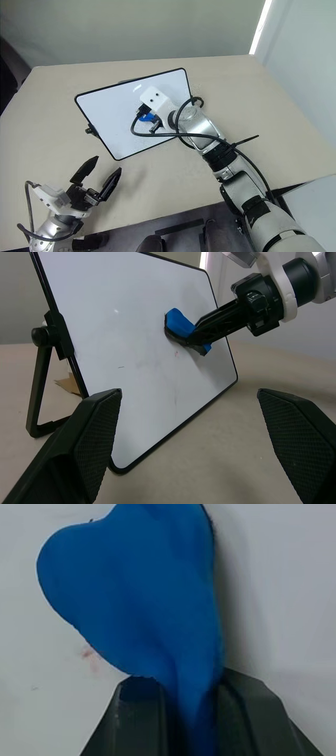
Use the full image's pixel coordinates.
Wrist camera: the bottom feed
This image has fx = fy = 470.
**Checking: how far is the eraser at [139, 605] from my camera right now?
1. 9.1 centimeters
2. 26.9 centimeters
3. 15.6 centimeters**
1

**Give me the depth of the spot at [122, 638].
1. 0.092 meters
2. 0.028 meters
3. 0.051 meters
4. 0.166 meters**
1

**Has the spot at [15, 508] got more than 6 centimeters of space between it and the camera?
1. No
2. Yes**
2

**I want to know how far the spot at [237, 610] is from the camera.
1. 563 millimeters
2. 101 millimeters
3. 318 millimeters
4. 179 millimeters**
2

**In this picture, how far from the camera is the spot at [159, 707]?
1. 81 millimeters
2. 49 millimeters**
1

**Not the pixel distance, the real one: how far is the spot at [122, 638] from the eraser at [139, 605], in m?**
0.007 meters.

